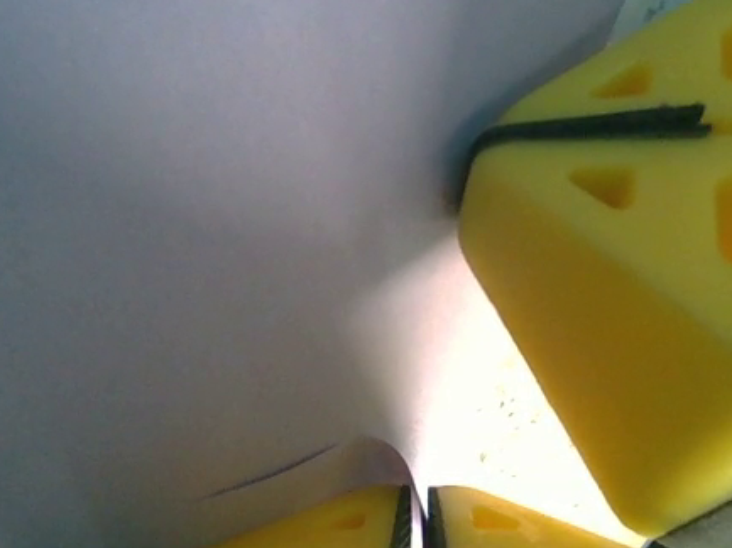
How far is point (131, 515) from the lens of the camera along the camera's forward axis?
62mm

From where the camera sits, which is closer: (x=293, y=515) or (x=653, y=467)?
(x=653, y=467)

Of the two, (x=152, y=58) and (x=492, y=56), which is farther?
(x=492, y=56)

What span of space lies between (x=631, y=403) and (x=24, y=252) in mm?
48

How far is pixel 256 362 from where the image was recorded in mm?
64

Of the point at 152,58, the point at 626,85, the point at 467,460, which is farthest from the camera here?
the point at 467,460

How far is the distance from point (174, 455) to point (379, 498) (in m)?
0.03

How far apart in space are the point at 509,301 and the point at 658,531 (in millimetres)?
27

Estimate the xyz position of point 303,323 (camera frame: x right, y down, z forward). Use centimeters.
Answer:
(-0.6, 0.5, 6.5)

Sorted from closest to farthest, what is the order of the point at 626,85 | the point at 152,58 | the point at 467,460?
the point at 152,58
the point at 626,85
the point at 467,460

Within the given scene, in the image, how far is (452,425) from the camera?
0.328 feet

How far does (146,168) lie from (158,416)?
23mm

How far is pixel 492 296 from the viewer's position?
2.82 inches

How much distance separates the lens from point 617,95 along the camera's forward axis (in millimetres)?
65

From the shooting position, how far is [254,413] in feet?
0.22

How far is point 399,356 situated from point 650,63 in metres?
0.04

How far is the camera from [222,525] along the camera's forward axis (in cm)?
7.2

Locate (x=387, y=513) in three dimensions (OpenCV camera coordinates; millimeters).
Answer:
(3, 28, 78)

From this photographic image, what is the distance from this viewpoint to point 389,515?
0.08 meters

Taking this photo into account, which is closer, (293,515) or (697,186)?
(697,186)

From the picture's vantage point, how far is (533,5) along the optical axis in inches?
2.58

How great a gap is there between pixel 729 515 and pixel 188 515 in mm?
51

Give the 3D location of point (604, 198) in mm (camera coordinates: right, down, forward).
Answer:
(22, -7, 59)
